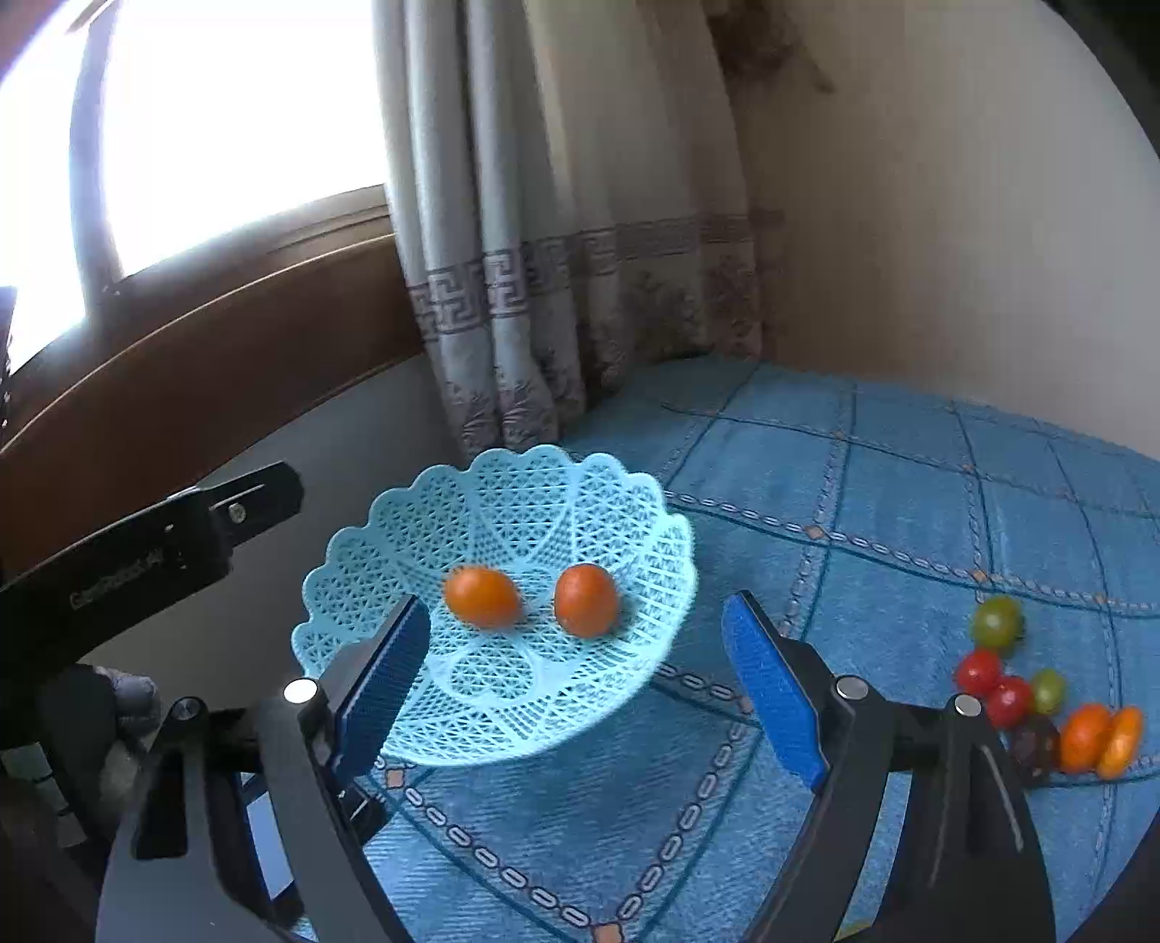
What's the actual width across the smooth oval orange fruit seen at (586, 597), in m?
0.032
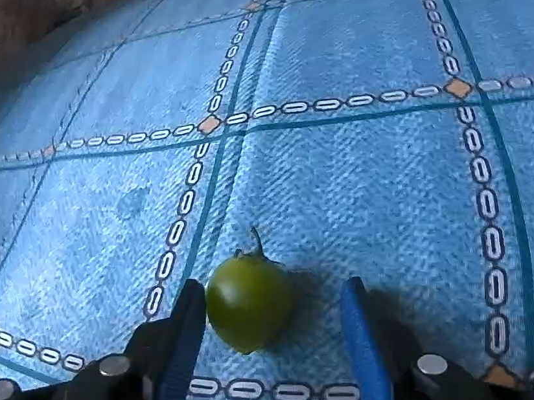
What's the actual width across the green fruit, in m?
0.027
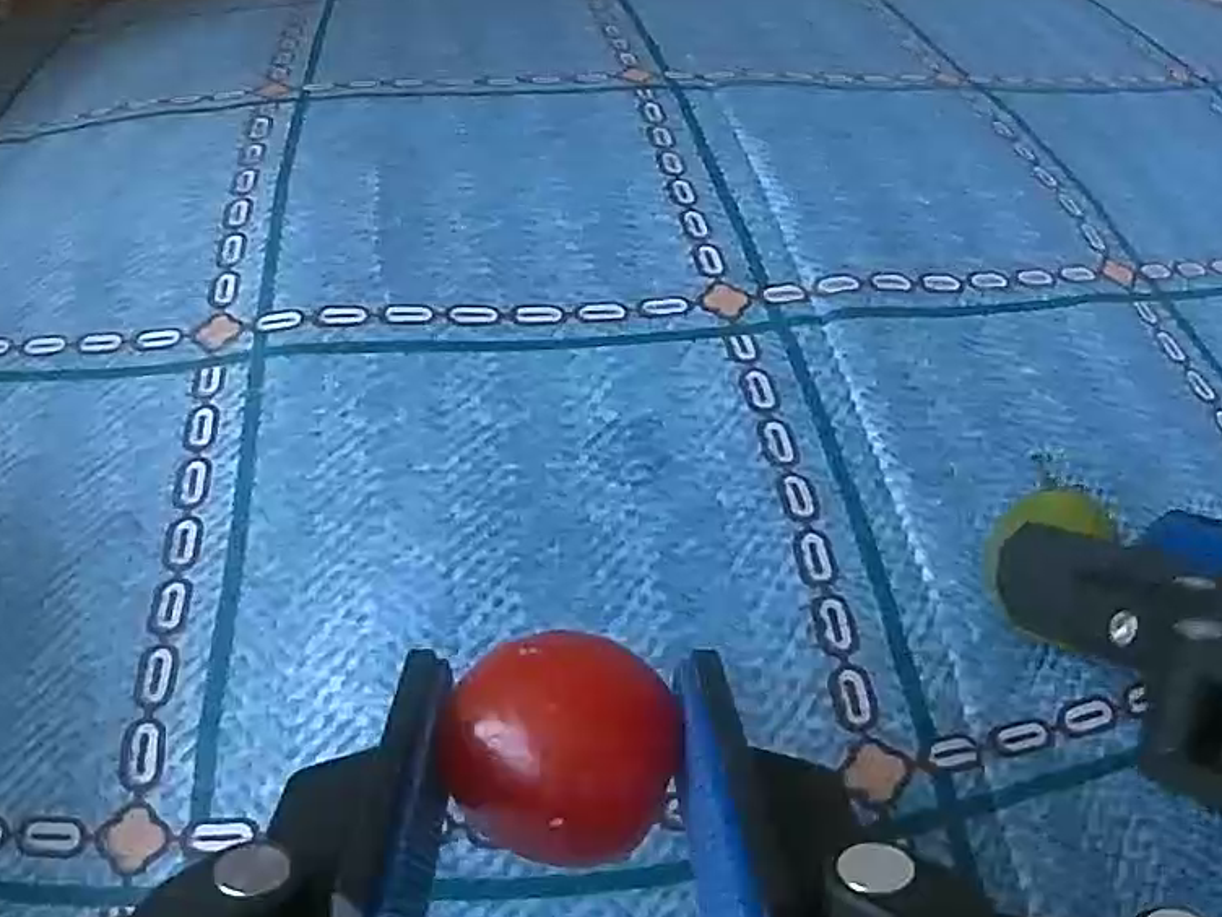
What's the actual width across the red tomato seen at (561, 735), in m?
0.026
